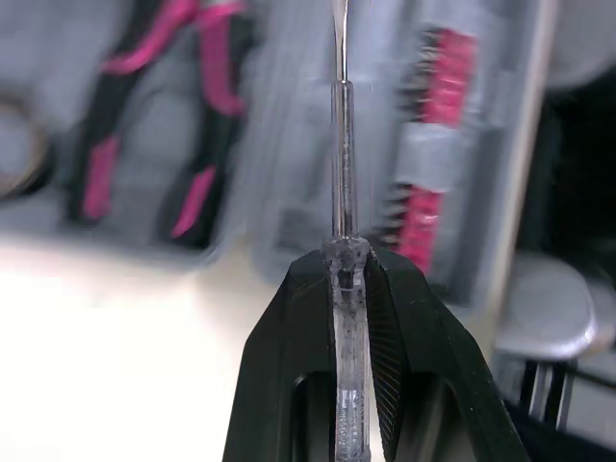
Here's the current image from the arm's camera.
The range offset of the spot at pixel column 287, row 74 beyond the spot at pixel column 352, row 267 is 2.6 in.
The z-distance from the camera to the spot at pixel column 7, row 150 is 5.3 in.
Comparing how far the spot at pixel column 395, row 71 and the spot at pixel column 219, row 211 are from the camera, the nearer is the spot at pixel column 219, row 211.
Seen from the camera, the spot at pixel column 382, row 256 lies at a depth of 3.4 in.
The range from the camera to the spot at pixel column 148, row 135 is 5.8 in.
